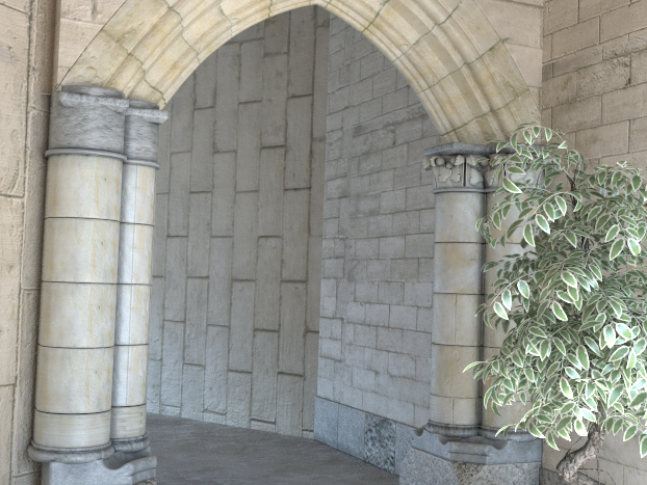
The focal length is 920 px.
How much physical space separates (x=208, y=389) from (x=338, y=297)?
1545 millimetres

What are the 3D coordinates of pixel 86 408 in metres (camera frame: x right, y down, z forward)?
(-0.84, 0.59, 3.30)

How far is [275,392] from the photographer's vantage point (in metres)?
6.67

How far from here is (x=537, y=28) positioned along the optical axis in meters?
4.19

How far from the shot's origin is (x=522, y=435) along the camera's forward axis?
400cm

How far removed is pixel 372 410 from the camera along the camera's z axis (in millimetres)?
5618

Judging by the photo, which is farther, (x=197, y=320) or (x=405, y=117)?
(x=197, y=320)

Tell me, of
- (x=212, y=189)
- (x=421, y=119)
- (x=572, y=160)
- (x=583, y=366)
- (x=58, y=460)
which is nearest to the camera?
(x=583, y=366)

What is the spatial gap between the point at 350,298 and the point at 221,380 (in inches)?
60.8

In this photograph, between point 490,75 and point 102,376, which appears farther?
point 490,75

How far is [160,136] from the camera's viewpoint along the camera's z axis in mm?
7607

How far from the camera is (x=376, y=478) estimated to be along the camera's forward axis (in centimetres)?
518

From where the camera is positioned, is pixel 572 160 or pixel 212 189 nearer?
pixel 572 160

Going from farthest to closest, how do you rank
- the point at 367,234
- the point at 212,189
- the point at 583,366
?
the point at 212,189 > the point at 367,234 > the point at 583,366

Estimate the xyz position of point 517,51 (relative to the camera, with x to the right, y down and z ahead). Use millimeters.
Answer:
(878, -866, 4140)

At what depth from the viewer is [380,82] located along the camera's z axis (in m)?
5.75

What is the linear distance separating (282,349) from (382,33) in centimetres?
313

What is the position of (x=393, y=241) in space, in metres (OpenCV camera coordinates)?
(0.42, -0.01, 5.47)

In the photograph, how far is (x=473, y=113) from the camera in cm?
420

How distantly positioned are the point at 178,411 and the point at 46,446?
405cm

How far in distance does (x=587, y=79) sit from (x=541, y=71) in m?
0.33

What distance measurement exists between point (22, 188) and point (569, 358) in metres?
2.02

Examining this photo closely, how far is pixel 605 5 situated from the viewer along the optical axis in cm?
380
